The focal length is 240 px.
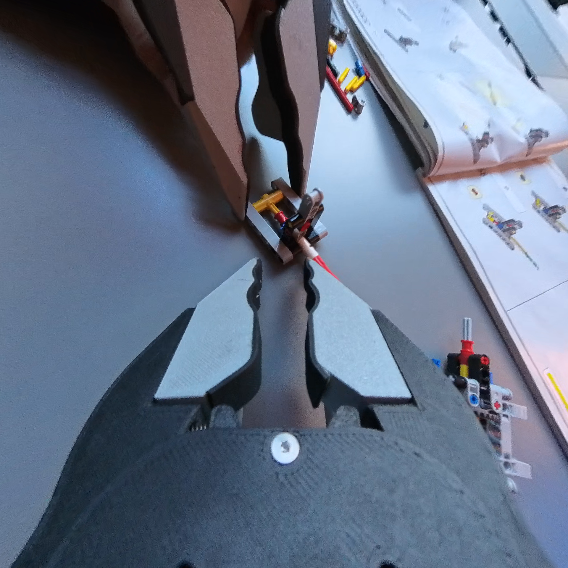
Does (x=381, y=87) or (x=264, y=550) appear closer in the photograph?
(x=264, y=550)

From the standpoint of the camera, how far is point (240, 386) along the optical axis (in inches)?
2.70

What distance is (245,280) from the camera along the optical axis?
11.2 cm

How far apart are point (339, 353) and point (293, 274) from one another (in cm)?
9.2

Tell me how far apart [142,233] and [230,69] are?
100 millimetres

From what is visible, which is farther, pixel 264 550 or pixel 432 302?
pixel 432 302

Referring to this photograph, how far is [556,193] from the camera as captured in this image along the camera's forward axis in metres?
0.252

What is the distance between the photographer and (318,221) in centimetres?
16.5

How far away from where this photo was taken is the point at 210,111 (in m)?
0.115

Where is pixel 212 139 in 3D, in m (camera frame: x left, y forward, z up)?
(0.036, 0.121, 0.073)

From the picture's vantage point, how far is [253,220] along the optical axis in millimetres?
157

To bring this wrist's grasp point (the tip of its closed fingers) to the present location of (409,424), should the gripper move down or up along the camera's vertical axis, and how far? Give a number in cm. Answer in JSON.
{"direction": "down", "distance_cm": 4.8}

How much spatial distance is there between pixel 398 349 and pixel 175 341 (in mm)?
73

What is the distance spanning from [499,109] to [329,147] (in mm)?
193

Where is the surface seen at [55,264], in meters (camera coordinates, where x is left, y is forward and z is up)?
(0.125, 0.131, 0.011)

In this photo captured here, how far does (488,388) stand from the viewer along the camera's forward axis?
5.61 inches

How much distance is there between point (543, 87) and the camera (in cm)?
32.2

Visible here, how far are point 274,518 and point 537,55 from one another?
0.605m

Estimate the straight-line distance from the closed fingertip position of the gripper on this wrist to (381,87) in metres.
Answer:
0.212

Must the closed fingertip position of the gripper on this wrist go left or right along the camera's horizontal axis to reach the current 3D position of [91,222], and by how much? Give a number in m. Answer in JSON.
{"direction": "left", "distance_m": 0.114}

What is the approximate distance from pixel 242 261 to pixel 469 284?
0.186 metres

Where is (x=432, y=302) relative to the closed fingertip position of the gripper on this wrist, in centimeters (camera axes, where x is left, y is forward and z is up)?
(-11.5, 3.0, -2.8)

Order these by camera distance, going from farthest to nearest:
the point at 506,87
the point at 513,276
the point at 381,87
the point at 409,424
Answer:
the point at 506,87
the point at 381,87
the point at 513,276
the point at 409,424

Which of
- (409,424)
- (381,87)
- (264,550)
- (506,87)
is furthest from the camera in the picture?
(506,87)

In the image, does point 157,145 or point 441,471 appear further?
point 157,145

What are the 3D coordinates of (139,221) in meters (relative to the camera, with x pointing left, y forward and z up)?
(0.090, 0.148, 0.039)

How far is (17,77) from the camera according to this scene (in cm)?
15.4
